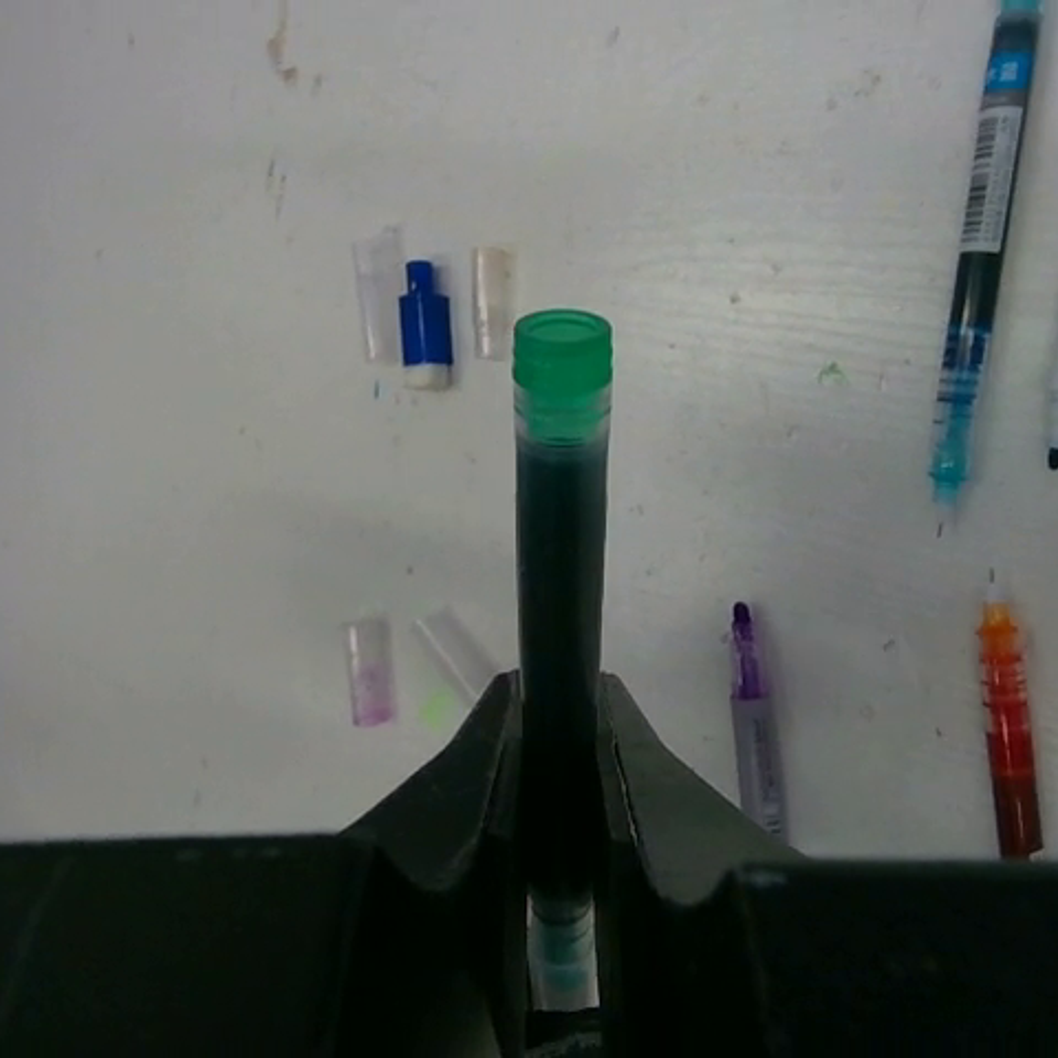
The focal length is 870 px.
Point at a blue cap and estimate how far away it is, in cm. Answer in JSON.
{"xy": [426, 320], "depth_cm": 27.4}
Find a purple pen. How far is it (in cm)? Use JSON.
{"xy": [754, 721], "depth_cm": 23.2}
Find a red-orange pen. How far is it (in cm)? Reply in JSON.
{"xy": [1003, 671], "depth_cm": 19.6}
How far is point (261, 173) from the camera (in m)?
0.324
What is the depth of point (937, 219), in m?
0.198
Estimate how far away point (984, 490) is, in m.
0.199
